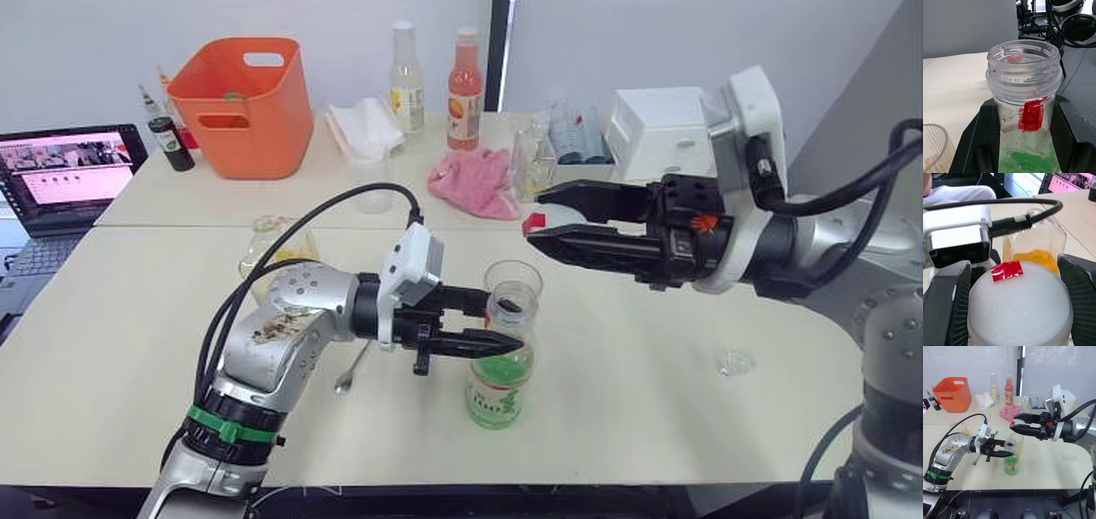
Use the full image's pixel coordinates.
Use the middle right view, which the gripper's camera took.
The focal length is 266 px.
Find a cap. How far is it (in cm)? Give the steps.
Position in the image: (1019, 320)
Opposite edges: (970, 335), (1072, 308)
Span in pixels = sqrt((1072 - 970)^2 + (335 - 308)^2) = 106 px
True span ≈ 3.4 cm
Depth = focal length * true span / span in pixels = 266 * 3.4 / 106 = 8.5 cm
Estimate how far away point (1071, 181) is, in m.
1.076
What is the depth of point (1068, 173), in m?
1.077
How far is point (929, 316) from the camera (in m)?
0.066
